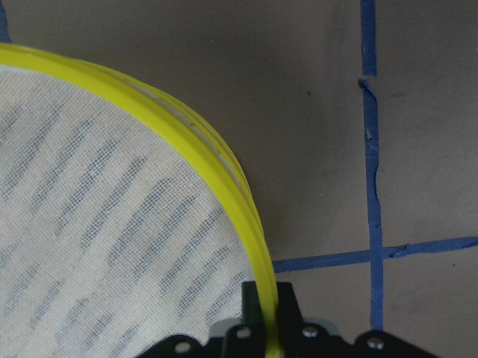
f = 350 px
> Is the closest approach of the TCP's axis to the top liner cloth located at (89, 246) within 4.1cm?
No.
